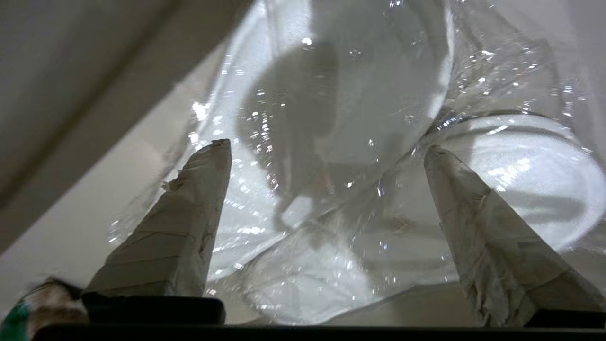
> how far away is the point at x=147, y=197 from the camera in this shot
23.8 cm.
